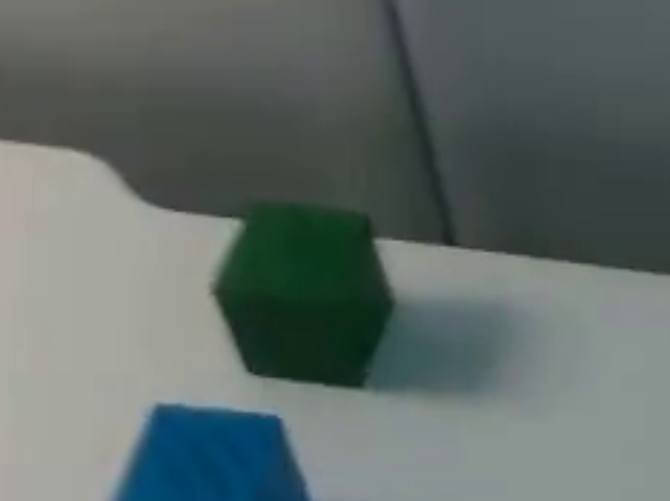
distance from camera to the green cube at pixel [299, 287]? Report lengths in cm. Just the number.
65.7
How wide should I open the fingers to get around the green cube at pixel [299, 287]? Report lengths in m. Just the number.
0.070
